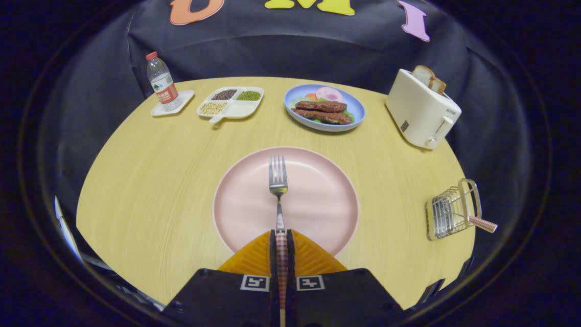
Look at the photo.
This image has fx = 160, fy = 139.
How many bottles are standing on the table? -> Just one
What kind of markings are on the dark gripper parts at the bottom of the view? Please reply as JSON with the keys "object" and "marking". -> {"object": "gripper", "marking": "black and white square marker patterns"}
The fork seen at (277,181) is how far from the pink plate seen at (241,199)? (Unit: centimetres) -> Around 8.2 cm
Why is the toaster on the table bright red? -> The toaster isn't red; it's white or cream.
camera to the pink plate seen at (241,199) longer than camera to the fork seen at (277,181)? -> Yep
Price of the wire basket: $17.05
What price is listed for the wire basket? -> $17.05
